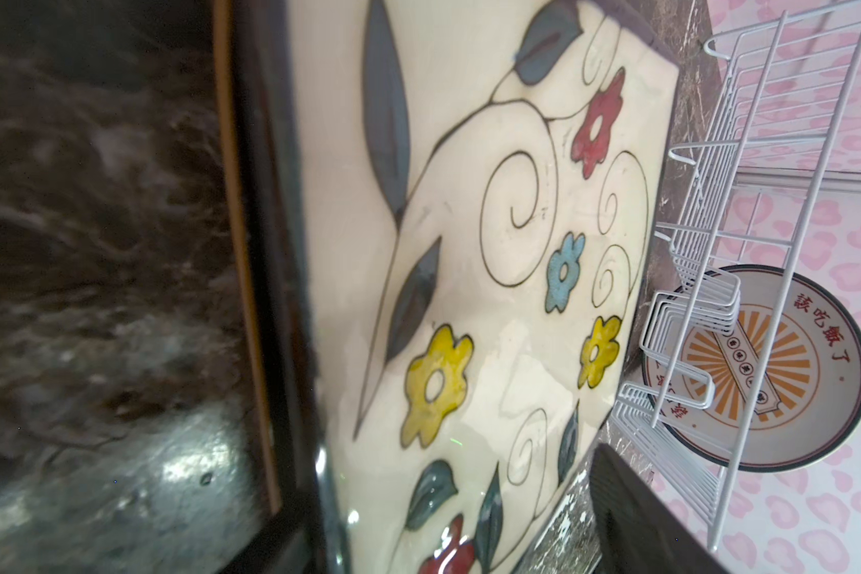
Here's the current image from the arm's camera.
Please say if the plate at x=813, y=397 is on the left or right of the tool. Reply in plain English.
Looks like right.
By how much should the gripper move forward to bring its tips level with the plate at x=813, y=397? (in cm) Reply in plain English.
Around 16.4 cm forward.
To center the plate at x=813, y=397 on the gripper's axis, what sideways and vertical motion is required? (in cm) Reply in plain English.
Move 30.8 cm right and 15.2 cm down.
